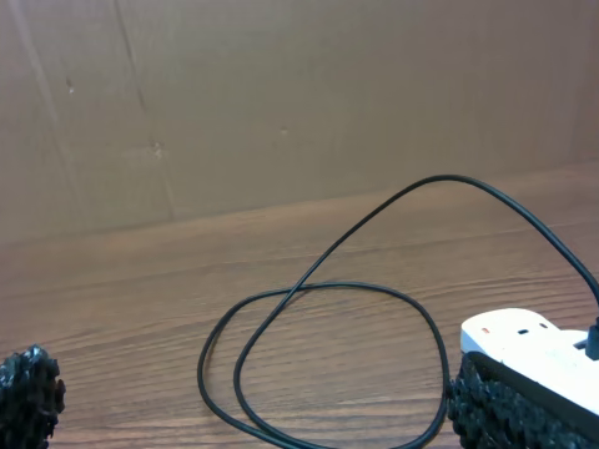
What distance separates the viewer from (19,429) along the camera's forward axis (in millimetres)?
75

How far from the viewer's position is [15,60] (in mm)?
525

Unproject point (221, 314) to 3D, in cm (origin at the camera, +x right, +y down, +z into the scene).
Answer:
(-8.0, 9.2, 40.7)

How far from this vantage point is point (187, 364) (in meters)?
0.35

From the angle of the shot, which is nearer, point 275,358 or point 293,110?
point 275,358

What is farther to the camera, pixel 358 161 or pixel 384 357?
pixel 358 161

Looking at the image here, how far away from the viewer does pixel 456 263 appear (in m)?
0.44

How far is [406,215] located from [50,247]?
535 mm

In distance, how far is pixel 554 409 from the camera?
7.1 cm

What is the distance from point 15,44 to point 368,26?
1.575ft

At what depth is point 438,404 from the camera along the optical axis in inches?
11.46

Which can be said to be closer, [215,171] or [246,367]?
[246,367]

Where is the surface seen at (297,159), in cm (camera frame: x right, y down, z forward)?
(-0.4, -9.8, 60.6)

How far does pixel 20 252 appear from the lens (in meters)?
0.60

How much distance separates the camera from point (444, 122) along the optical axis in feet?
1.96

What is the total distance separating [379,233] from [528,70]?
31.0 cm

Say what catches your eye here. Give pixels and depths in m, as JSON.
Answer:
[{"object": "coils", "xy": [328, 362], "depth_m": 0.336}, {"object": "socket", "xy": [548, 349], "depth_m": 0.257}]

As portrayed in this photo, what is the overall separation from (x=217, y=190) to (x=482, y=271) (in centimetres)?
37.9
